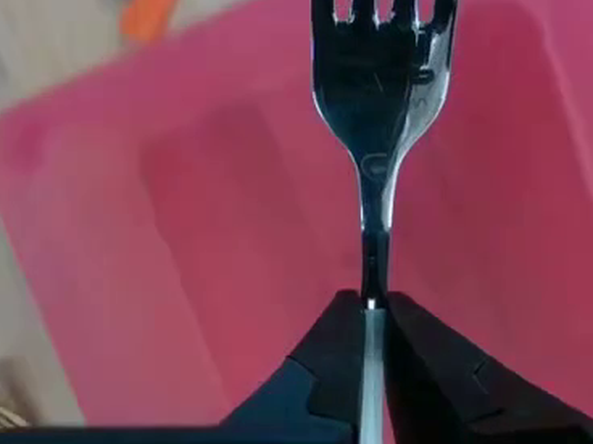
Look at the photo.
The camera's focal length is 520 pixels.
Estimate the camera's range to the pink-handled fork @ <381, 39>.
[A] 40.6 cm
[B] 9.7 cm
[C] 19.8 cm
[B] 9.7 cm
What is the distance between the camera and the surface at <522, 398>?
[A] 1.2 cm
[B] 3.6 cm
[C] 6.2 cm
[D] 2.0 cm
[C] 6.2 cm
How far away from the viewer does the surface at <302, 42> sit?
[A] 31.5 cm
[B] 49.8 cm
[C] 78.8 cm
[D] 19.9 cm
[D] 19.9 cm
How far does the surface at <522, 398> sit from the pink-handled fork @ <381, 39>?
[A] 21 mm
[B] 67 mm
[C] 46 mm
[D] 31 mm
[B] 67 mm
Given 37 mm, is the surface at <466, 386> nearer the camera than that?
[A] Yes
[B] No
[B] No
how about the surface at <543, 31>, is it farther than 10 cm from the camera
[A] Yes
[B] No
[A] Yes
